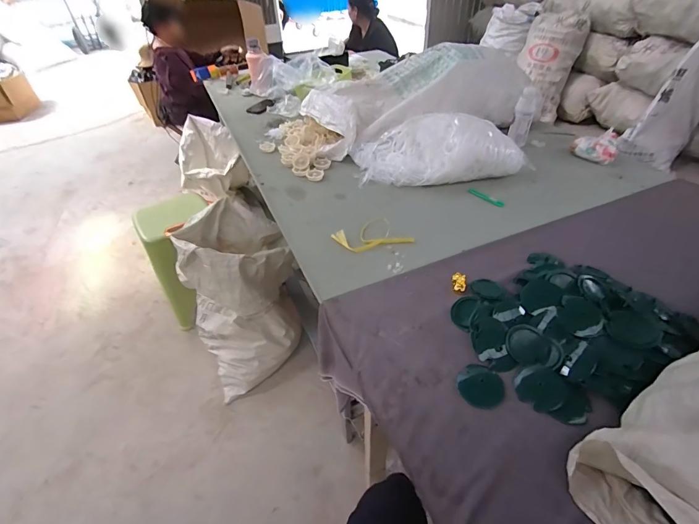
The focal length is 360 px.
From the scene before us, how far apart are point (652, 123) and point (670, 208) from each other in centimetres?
154.3

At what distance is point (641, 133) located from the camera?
199.6 cm

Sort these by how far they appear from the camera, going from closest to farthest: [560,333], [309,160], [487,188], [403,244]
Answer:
[560,333], [403,244], [487,188], [309,160]

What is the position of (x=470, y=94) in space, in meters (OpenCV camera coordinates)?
(0.421, -0.583, 1.239)

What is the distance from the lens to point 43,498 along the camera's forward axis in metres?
1.074

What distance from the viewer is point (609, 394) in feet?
1.809

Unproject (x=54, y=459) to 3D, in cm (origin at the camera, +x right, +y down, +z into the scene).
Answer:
(-95.3, 63.7, 115.5)

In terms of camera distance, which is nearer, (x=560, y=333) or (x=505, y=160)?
(x=560, y=333)

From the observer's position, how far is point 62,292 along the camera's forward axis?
1643 millimetres

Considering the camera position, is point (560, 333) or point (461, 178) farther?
point (461, 178)

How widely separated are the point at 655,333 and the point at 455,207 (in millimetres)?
511

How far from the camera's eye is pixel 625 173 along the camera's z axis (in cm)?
105.6

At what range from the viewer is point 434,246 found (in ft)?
2.706

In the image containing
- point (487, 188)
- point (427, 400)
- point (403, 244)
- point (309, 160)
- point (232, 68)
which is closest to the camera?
point (427, 400)

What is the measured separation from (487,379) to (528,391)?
0.063 metres

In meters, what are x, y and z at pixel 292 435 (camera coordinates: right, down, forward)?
(-0.182, 0.550, 1.131)

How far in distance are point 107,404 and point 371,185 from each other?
1208mm

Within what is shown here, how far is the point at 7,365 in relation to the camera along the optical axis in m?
1.408

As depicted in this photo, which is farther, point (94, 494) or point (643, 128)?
point (643, 128)

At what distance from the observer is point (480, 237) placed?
840 millimetres

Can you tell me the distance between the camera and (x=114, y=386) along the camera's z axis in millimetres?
1327

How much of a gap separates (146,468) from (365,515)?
2.858 ft

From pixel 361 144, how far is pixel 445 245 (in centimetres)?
48.4
